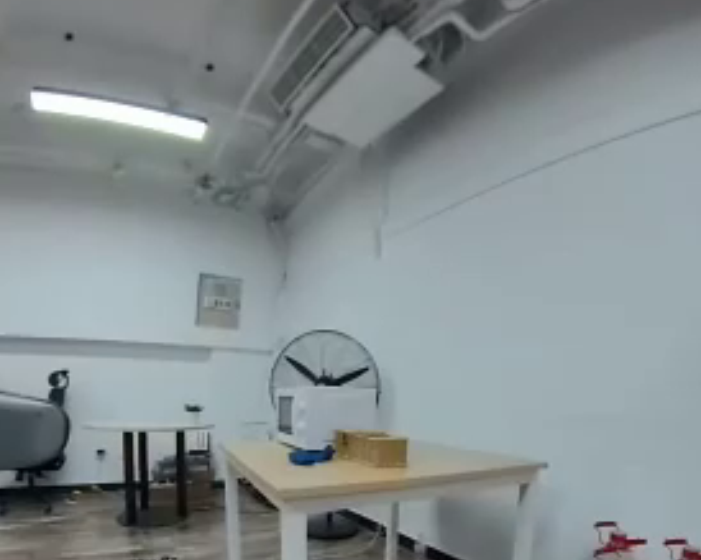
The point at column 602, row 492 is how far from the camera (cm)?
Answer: ~117 cm
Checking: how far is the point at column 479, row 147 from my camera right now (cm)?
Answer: ~227 cm
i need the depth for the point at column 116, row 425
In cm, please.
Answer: ~225 cm
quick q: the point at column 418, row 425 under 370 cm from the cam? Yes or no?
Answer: Yes
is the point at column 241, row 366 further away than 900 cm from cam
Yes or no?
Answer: No
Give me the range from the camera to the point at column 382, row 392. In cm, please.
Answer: ~251 cm
